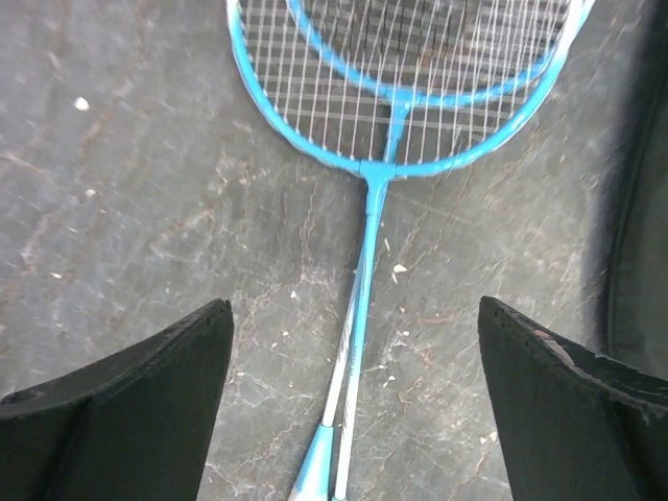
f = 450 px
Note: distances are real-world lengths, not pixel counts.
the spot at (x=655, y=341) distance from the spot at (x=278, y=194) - 0.24 m
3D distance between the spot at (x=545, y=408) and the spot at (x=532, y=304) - 0.21 m
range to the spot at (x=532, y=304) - 0.28 m
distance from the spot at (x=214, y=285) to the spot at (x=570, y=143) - 0.24 m
